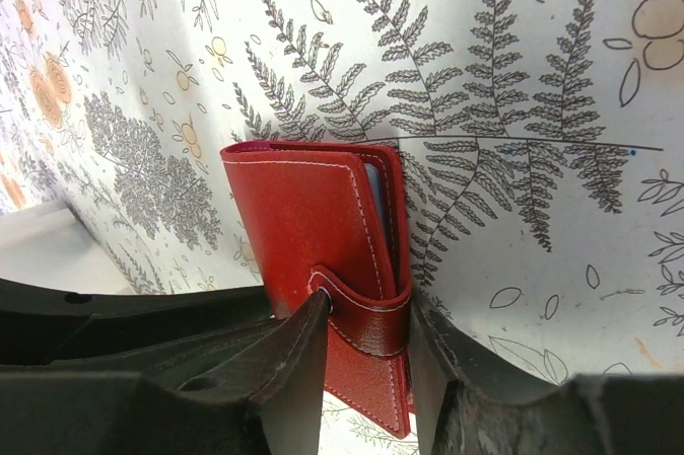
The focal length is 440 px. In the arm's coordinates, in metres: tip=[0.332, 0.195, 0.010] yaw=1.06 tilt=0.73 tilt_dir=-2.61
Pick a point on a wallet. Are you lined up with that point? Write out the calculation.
Wallet: pixel (328, 233)
Spot straight below the gripper: (370, 302)
Error right in the image ≈ -0.009 m
Error up in the image ≈ 0.027 m
Image right, in the arm's axes = (cos(yaw), sin(yaw)) = (cos(1.06), sin(1.06)) = (0.489, 0.872)
Image up, in the arm's axes = (-sin(yaw), cos(yaw)) = (-0.872, 0.489)
Move = error right × image right + error up × image up = -0.009 × (0.489, 0.872) + 0.027 × (-0.872, 0.489) = (-0.028, 0.005) m
Goal = tip + move = (0.332, 0.195) + (-0.028, 0.005) = (0.304, 0.200) m
Distance to move = √((-0.028)² + 0.005²) = 0.028 m
Lined up (within 0.02 m)? 0.028 ≥ 0.02, so no
